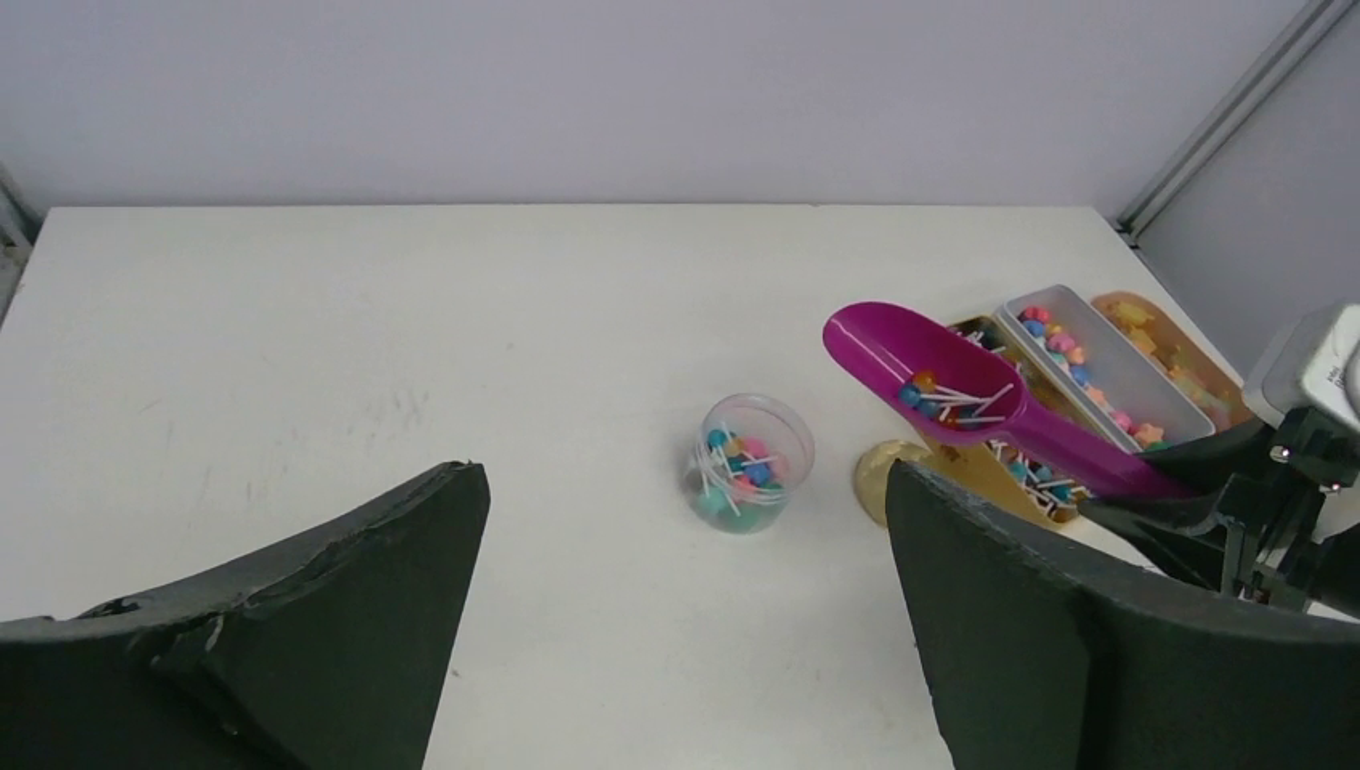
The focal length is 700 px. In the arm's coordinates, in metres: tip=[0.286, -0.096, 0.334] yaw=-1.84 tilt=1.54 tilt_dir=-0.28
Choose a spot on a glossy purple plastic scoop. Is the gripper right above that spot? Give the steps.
Glossy purple plastic scoop: pixel (886, 344)
Where the gripper would land: (571, 761)
Offset right in the image ≈ 0.156 m
Offset up in the image ≈ 0.206 m
Image right, in the arm's axes = (cos(yaw), sin(yaw)) = (cos(-1.84), sin(-1.84)) = (-0.266, -0.964)
Image up, in the arm's axes = (-sin(yaw), cos(yaw)) = (0.964, -0.266)
Move = offset right × image right + offset up × image up = 0.156 × (-0.266, -0.964) + 0.206 × (0.964, -0.266) = (0.157, -0.205) m
Goal = tip + move = (0.286, -0.096) + (0.157, -0.205) = (0.443, -0.301) m
Distance to move = √(0.157² + (-0.205)²) = 0.258 m
Lined up (within 0.02 m)? 0.258 ≥ 0.02, so no
